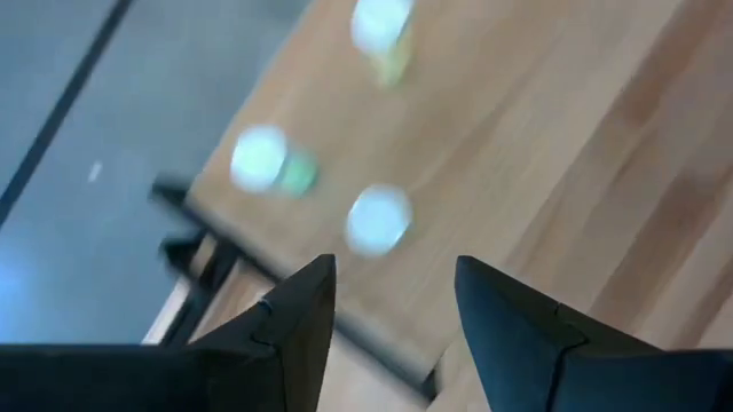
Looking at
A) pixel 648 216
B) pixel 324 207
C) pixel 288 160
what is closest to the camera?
pixel 288 160

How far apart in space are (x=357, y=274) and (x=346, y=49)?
14.1 centimetres

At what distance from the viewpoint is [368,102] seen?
231 millimetres

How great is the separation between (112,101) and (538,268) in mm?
1472

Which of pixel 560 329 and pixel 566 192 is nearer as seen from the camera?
pixel 560 329

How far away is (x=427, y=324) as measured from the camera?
215 millimetres

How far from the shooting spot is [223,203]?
0.247m

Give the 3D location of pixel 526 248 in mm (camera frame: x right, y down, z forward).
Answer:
(145, 37, 341)

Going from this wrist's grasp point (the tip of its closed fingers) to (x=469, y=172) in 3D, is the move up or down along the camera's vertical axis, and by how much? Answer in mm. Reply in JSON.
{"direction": "up", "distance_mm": 40}

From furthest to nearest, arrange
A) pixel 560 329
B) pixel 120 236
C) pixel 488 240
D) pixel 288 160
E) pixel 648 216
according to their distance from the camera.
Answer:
pixel 120 236 > pixel 648 216 > pixel 488 240 > pixel 288 160 > pixel 560 329

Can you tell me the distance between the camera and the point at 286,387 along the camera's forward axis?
0.060 m

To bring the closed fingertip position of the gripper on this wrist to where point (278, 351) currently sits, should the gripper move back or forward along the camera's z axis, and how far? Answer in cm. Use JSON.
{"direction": "back", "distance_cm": 5.3}

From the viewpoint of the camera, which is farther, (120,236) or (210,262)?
(120,236)

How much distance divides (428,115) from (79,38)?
171.3 centimetres

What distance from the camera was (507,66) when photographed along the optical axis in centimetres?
21.4

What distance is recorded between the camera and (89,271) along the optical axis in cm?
126.0

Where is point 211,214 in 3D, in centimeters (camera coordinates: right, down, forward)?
(-10.6, 0.4, 24.8)

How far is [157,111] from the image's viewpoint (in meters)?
1.242

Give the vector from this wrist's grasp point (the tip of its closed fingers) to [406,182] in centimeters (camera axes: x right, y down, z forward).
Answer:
(1.2, -3.5, 11.0)

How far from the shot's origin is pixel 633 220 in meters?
0.328

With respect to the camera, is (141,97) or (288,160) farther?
(141,97)

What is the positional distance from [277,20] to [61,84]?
91.0 cm

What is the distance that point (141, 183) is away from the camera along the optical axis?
1.236 metres

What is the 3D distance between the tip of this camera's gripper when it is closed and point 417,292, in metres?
0.112

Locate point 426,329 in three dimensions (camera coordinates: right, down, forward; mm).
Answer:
(34, 70, 215)

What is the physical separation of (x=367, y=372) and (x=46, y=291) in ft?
4.797

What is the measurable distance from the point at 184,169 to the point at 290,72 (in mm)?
1111
